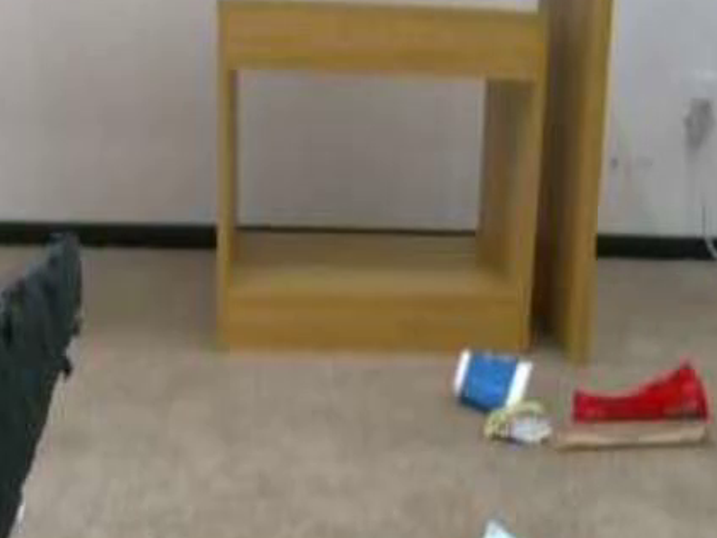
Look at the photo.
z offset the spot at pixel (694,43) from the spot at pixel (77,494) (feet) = 3.3
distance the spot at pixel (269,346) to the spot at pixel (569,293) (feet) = 1.8
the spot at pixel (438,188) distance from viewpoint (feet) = 6.6
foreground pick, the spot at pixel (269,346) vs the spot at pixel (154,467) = spot at pixel (154,467)
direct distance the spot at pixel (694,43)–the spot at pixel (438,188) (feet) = 2.3
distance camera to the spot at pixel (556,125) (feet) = 5.1
